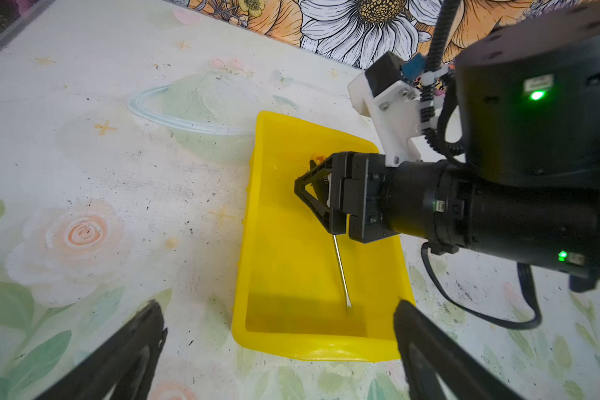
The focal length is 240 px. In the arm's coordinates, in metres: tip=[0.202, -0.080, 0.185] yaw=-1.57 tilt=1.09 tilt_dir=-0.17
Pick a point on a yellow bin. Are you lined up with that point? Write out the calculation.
Yellow bin: at (294, 320)
Where the gripper would land if lowered vertically: (236, 336)
Error right in the picture: about 0.074 m
Error up in the picture: about 0.019 m
Picture right, in the arm's axes = (cos(yaw), sin(yaw)) = (cos(-1.57), sin(-1.57)) = (0.001, -1.000)
Picture up, in the arm's axes = (-sin(yaw), cos(yaw)) = (1.000, 0.001)
Move = error right * picture right + error up * picture up = 0.074 * (0.001, -1.000) + 0.019 * (1.000, 0.001) = (0.019, -0.074) m
New position = tip + move = (0.202, -0.080) + (0.019, -0.074) = (0.221, -0.154) m
Length of the move = sqrt(0.019^2 + (-0.074)^2) = 0.076 m
Lined up (within 0.02 m)? 0.076 >= 0.02, so no
